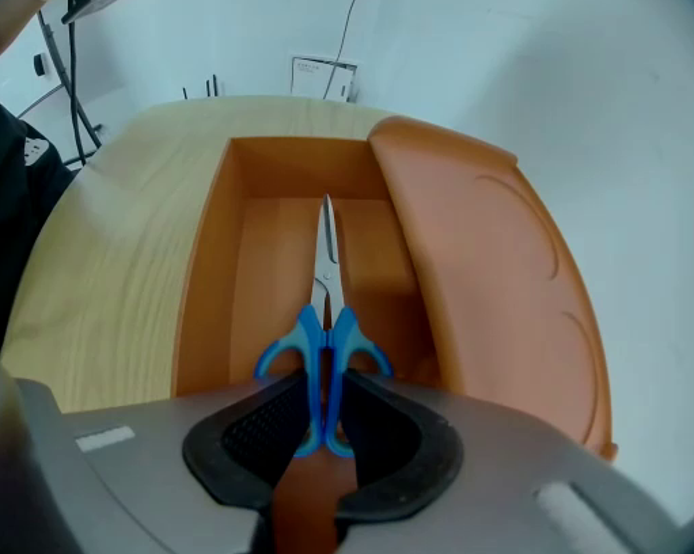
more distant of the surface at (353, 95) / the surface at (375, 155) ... The surface at (353, 95).
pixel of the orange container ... (486, 269)
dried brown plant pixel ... Dried brown plant not found.
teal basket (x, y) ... No teal basket in this image.
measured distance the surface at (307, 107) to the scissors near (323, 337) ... 32.5 cm.
